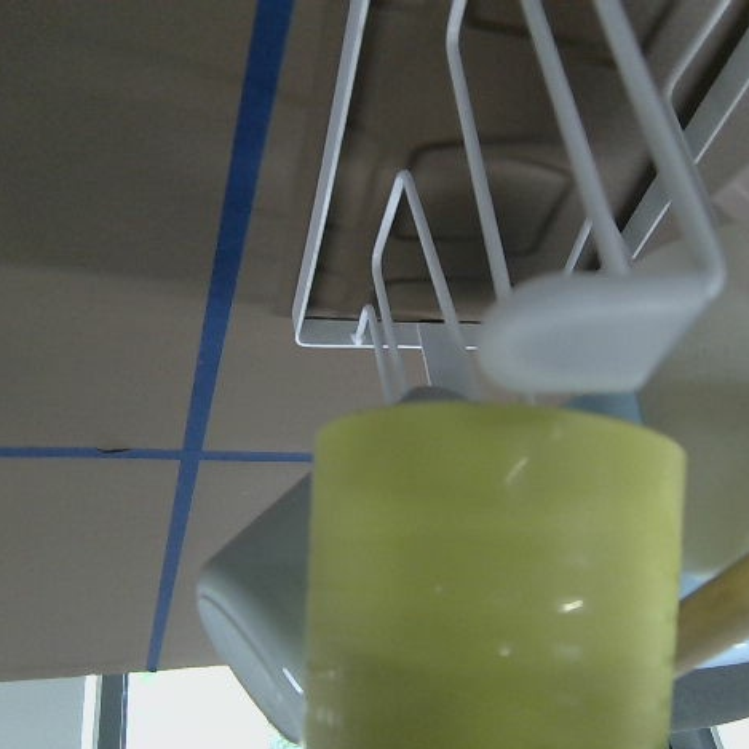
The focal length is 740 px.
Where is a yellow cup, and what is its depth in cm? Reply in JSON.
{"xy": [494, 567], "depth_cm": 9.9}
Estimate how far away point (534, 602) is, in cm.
9.9
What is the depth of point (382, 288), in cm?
29.8
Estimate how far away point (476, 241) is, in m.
0.291
